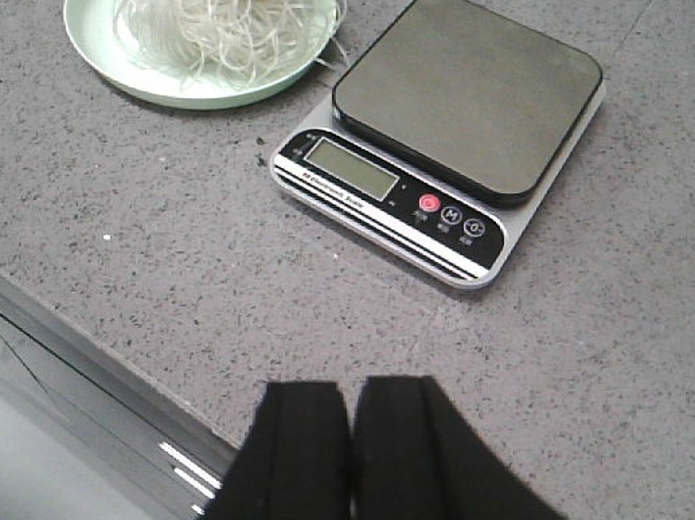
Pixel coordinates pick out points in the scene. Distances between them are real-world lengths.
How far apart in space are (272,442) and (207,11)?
1.214ft

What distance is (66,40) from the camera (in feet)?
1.483

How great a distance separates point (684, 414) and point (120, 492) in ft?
3.165

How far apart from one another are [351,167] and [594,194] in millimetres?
158

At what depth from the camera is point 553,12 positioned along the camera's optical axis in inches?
20.34

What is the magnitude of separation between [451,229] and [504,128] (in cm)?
7.5

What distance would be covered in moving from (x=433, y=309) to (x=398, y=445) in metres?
0.276

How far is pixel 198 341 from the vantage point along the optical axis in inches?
13.53

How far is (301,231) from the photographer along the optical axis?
386 millimetres

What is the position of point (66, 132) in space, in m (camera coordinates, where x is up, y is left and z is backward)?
(0.079, 0.174, -0.409)

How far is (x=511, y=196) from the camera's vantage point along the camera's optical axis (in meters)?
0.371

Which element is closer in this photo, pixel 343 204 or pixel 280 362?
pixel 280 362

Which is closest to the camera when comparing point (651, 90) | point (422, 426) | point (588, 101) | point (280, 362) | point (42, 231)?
point (422, 426)

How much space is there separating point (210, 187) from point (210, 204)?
1.3cm

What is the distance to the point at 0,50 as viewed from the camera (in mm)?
442

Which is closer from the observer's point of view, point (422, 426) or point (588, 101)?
point (422, 426)

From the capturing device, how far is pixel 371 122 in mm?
389

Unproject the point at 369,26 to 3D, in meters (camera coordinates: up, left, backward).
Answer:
(0.173, -0.016, -0.489)

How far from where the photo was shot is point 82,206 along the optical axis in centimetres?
38.1

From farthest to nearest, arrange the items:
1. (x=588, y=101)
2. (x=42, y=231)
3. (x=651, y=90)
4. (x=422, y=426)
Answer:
(x=651, y=90) > (x=588, y=101) > (x=42, y=231) > (x=422, y=426)

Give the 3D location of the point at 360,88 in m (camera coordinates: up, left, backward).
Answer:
(0.105, -0.008, -0.403)

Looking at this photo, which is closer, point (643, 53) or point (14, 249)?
point (14, 249)

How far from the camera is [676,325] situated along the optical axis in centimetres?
37.6
